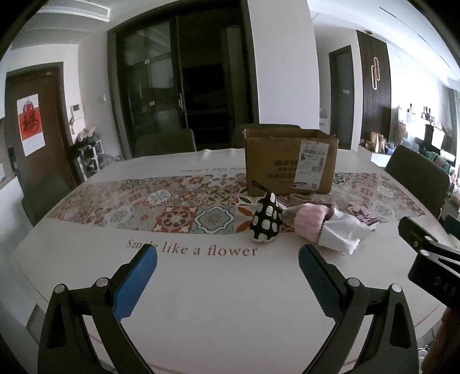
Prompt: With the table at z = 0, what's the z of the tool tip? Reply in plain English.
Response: The tool tip's height over the table is 14.8 centimetres.

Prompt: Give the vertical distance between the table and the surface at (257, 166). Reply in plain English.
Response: Measured up from the table, the surface at (257, 166) is at 8.6 centimetres.

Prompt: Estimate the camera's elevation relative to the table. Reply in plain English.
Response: The camera is 24.5 centimetres above the table.

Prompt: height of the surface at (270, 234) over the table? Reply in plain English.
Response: Relative to the table, the height of the surface at (270, 234) is 2.1 centimetres.

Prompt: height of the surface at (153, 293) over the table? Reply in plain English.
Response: The surface at (153, 293) is 0.0 centimetres above the table.

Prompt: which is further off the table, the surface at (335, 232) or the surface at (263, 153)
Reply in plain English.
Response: Of the surface at (335, 232) and the surface at (263, 153), the surface at (263, 153) is higher.

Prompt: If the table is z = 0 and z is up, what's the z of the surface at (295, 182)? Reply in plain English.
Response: Measured up from the table, the surface at (295, 182) is at 4.0 centimetres.

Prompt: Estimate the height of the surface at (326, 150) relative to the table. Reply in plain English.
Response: Relative to the table, the height of the surface at (326, 150) is 12.7 centimetres.

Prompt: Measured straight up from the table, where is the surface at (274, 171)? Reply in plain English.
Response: Measured up from the table, the surface at (274, 171) is at 7.1 centimetres.

